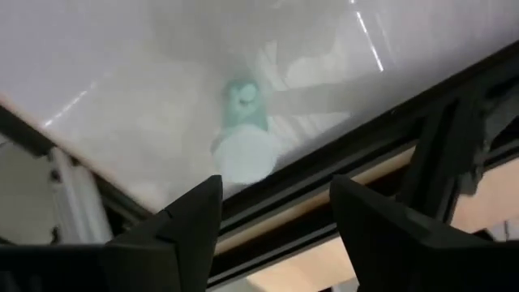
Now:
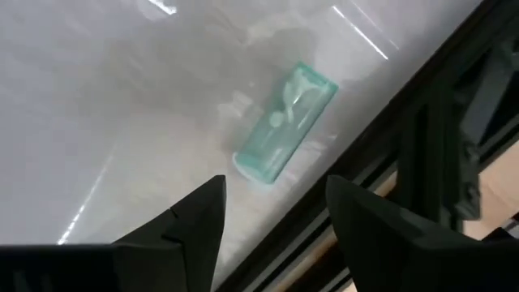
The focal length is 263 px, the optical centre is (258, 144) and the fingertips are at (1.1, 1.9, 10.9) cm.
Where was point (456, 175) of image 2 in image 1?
[471, 158]
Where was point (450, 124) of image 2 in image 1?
[474, 121]
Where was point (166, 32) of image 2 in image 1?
out of view
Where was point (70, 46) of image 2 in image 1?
out of view
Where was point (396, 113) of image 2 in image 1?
[421, 104]
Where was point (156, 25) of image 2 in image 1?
out of view
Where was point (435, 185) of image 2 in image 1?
[449, 160]
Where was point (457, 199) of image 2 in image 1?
[464, 174]
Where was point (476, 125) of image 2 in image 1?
[494, 129]
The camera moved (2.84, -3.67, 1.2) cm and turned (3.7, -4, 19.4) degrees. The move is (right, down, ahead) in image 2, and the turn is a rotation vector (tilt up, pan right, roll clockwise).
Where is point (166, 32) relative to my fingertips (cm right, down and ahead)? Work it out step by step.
In image 1: out of view, so can't triangulate
Depth by eye ≈ 11.0 cm
Right of the camera = (x − centre x) × depth / focal length = (166 − 258) × 11.0 / 263 = -3.8 cm
Down from the camera = (y − centre y) × depth / focal length = (32 − 144) × 11.0 / 263 = -4.7 cm
From the fingertips = (right, down, depth) − fingertips = (-3.8, -4.7, 11.0) − (1.1, 1.9, 10.9) = (-4.9, -6.6, 0.1) cm
Between the fingers? no
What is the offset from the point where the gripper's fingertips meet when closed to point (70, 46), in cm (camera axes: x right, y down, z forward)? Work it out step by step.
In image 1: out of view, so can't triangulate
Depth by eye ≈ 10.9 cm
Right of the camera = (x − centre x) × depth / focal length = (70 − 258) × 10.9 / 263 = -7.8 cm
Down from the camera = (y − centre y) × depth / focal length = (46 − 144) × 10.9 / 263 = -4.1 cm
From the fingertips = (right, down, depth) − fingertips = (-7.8, -4.1, 10.9) − (1.1, 1.9, 10.9) = (-8.9, -6.0, 0.0) cm
Between the fingers? no
